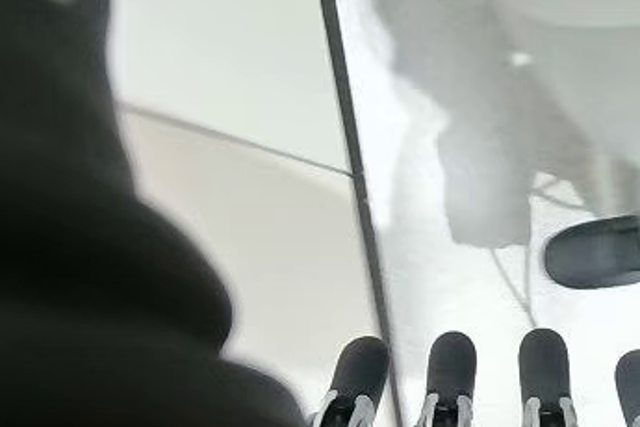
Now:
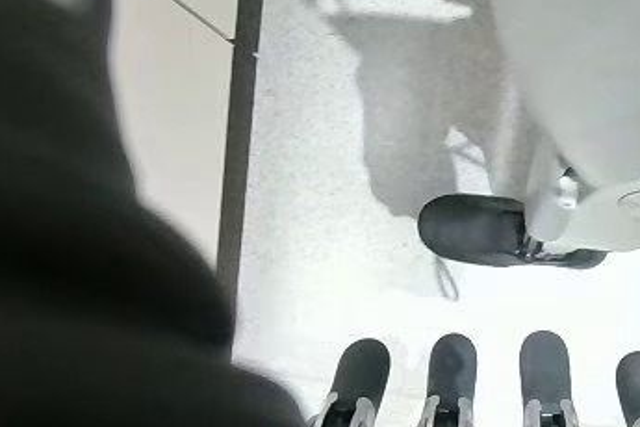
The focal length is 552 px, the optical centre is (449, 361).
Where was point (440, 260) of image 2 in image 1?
[575, 294]
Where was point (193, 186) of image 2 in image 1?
[350, 303]
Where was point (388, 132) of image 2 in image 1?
[493, 198]
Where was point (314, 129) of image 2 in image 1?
[428, 217]
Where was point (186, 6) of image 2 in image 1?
[311, 162]
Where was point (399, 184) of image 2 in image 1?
[515, 240]
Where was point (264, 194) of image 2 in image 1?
[400, 287]
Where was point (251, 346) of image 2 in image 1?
hidden
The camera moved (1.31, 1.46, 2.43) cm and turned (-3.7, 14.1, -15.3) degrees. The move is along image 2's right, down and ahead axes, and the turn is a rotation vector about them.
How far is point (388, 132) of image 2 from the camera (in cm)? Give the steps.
Match in image 1: (493, 198)
Lens distortion: small
Without the rotation = (493, 198) rotated by (3.7, -14.1, 15.3) degrees = (405, 158)
Shift in y = 158 − 132 = 26 px
Pixels from centre = 158 − 361 = -203 px
Depth = (focal length × move down − pixels from centre × move ahead) ÷ shift = (552 × 1.46 − (-203) × 2.43) ÷ 26 = (805.92 − (-493.29)) ÷ 26 = 1299.21 ÷ 26 = 50.0 cm
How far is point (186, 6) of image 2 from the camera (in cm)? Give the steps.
Match in image 1: (311, 162)
Lens distortion: small
Without the rotation = (311, 162) rotated by (3.7, -14.1, 15.3) degrees = (221, 49)
Shift in y = 49 − 6 = 43 px
Pixels from centre = 49 − 361 = -312 px
Depth = (focal length × move down − pixels from centre × move ahead) ÷ shift = (552 × 1.46 − (-312) × 2.43) ÷ 43 = (805.92 − (-758.16)) ÷ 43 = 1564.08 ÷ 43 = 36.4 cm
